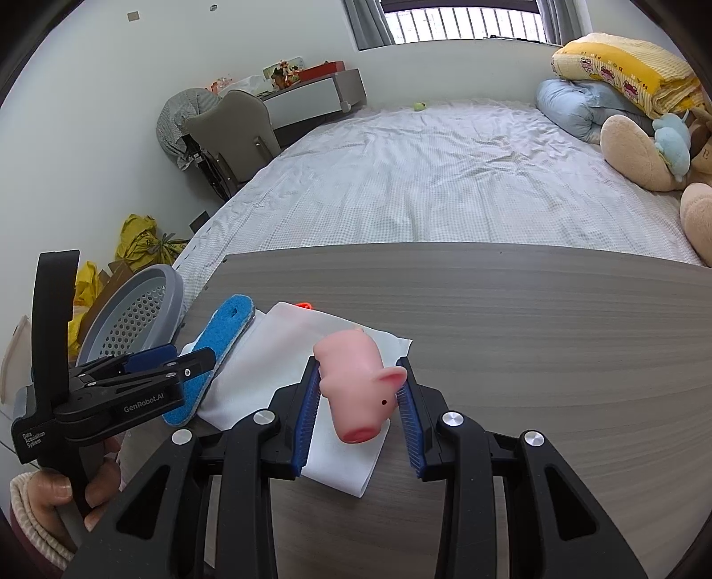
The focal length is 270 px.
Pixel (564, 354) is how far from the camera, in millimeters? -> Somewhere near 144 mm.
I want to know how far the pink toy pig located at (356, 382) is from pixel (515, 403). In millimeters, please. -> Roughly 108 mm.
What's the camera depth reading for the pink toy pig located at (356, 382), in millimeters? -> Roughly 99 mm from the viewpoint.
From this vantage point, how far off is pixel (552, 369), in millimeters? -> Roughly 142 mm from the viewpoint.
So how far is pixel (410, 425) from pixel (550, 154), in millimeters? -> About 820 mm apart.
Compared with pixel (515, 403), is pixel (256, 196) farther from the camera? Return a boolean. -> true
